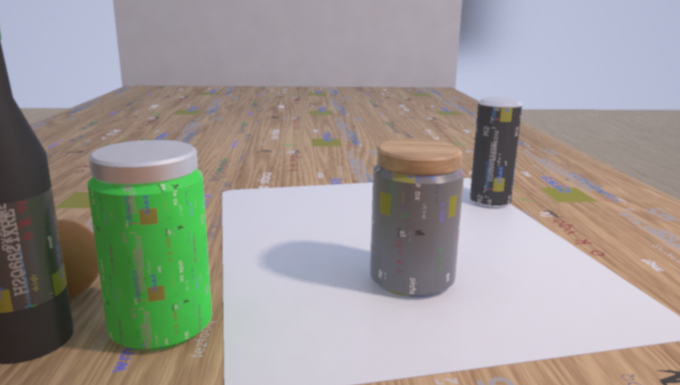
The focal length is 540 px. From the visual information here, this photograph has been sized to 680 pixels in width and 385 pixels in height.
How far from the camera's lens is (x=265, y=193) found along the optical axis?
72.6cm

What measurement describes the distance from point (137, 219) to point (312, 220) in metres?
0.298

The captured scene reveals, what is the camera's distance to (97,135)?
105.1 cm

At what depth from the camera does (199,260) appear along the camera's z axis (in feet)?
1.283

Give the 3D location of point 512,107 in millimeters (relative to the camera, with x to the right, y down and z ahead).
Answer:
(205, -101, 637)

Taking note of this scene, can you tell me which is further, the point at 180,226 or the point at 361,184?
the point at 361,184

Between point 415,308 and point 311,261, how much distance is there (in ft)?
0.410

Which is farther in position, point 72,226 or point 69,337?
point 72,226

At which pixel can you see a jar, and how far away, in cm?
(416, 216), 43.6 cm

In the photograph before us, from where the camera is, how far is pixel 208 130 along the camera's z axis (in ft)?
3.647

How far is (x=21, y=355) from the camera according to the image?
37.6 cm

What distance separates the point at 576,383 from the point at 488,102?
0.371 metres

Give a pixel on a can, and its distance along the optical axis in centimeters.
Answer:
(495,151), 65.4 centimeters

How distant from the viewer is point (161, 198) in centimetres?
35.5

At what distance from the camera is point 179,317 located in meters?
0.386

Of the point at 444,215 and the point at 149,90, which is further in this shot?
the point at 149,90

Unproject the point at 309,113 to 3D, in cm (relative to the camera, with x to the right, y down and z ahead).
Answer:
(-7.5, -19.3, 131.5)

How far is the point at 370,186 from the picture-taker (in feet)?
2.496

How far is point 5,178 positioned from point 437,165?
0.299 metres
